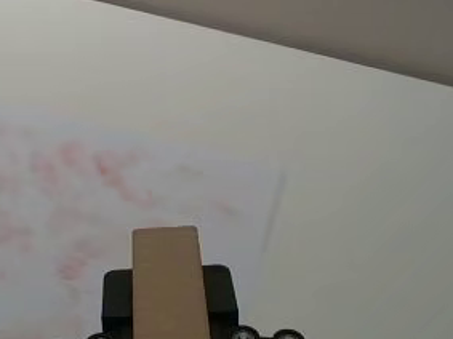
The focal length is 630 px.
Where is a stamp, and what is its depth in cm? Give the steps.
Location: (172, 331)
Edges: (134, 323), (209, 321)
Span in pixels = sqrt((209 - 134)**2 + (323 - 321)**2) = 75 px
True span ~ 1.7 cm
Distance from the camera = focal length * true span / span in pixels = 630 * 1.7 / 75 = 14.3 cm
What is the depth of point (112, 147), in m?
0.343
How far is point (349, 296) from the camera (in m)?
0.268
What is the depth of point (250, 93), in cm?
39.6
